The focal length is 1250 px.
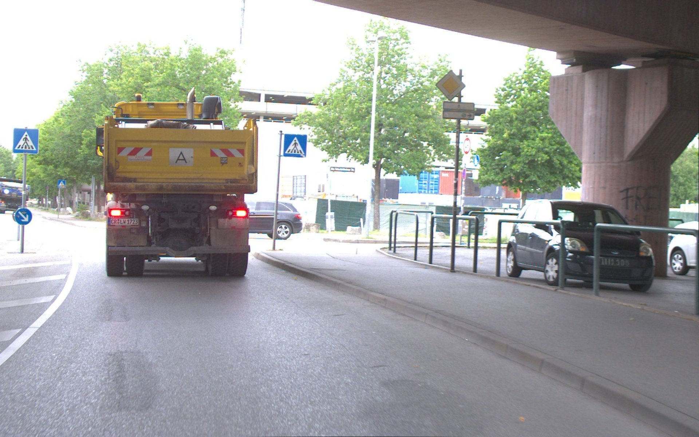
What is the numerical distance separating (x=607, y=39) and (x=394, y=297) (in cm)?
1144

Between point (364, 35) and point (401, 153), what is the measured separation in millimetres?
6900

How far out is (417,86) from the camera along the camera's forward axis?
63.8 meters

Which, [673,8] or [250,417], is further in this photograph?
[673,8]

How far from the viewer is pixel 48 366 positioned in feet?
35.3

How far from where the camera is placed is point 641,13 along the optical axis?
2548 centimetres

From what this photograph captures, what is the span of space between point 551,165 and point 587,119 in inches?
1426

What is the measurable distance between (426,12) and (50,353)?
15.3 metres

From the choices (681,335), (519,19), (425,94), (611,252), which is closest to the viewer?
(681,335)

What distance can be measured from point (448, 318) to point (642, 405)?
19.1 ft

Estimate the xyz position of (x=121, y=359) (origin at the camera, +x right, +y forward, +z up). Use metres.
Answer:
(-2.04, 11.30, -1.31)

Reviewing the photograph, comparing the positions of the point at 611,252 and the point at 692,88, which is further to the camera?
the point at 692,88

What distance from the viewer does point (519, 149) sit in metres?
65.4

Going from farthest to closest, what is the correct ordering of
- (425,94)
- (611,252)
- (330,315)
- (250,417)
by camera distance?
(425,94), (611,252), (330,315), (250,417)

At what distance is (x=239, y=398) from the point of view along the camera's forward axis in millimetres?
9278

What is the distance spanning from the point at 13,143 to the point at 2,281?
971 cm

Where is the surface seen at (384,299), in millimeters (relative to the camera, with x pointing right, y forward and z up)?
(507, 17003, -1162)

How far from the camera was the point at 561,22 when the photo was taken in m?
24.4

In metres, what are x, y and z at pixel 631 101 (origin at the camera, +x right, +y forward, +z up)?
(6.24, 27.38, 2.44)

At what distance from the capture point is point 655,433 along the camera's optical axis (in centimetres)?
796

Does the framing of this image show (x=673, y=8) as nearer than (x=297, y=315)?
No

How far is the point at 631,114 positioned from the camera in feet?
89.8

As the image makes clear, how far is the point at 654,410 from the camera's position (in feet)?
27.0
